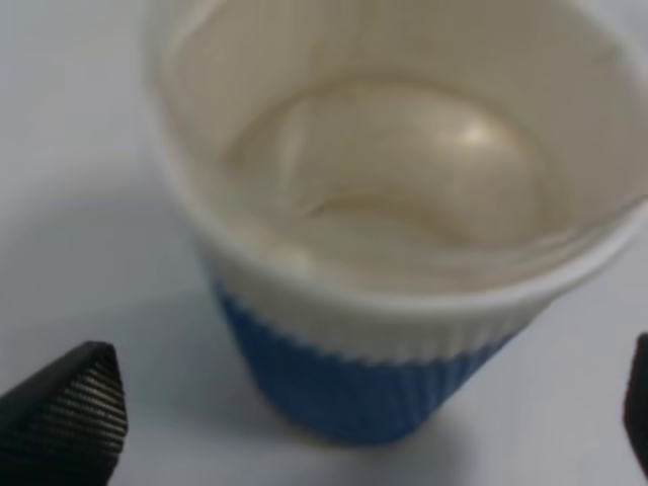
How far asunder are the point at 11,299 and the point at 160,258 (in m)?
0.043

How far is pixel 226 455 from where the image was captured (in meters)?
0.164

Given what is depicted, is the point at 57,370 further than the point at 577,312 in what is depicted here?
No

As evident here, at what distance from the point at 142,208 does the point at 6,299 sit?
4.8 centimetres

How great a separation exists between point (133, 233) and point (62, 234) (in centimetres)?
2.1

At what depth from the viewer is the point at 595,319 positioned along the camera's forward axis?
19.4cm

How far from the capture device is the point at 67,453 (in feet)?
0.334

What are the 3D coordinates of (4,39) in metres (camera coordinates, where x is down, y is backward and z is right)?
(-0.079, -0.238, -0.125)

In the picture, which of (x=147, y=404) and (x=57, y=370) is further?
(x=147, y=404)

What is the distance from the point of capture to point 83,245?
193 millimetres

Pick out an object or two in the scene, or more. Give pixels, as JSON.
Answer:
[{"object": "blue-sleeved paper cup", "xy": [354, 375]}]

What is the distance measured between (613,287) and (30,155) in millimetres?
198

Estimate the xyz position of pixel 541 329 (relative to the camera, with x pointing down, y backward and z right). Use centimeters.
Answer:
(2.5, -19.0, 6.5)

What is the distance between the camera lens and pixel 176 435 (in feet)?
0.540

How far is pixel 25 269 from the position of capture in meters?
0.186

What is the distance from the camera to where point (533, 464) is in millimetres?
168

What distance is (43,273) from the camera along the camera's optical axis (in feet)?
0.611
